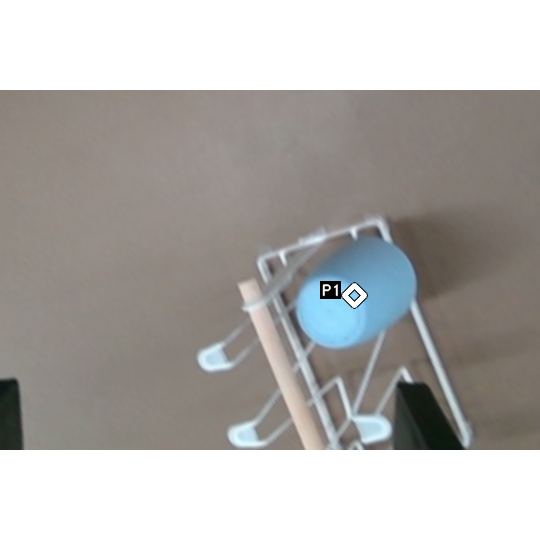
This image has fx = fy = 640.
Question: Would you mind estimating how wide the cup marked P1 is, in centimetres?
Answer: approximately 6.4 centimeters

